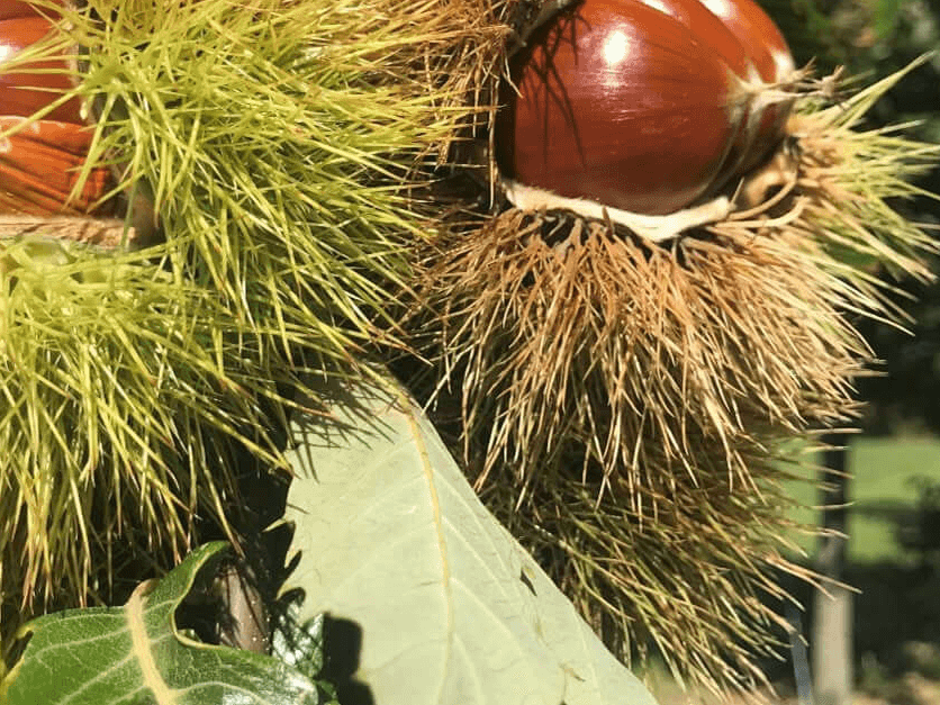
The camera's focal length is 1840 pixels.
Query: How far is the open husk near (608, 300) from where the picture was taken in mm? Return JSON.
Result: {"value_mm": 191}
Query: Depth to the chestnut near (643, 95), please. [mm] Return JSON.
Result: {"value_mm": 197}
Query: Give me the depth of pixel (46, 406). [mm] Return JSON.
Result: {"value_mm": 173}
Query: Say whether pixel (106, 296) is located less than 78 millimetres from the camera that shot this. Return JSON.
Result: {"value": false}
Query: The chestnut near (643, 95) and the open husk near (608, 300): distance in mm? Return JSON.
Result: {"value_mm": 23}
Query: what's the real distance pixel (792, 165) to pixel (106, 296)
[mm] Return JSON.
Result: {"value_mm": 79}
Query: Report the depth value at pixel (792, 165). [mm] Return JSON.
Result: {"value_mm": 210}
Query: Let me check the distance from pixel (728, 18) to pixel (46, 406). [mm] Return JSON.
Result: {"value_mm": 86}
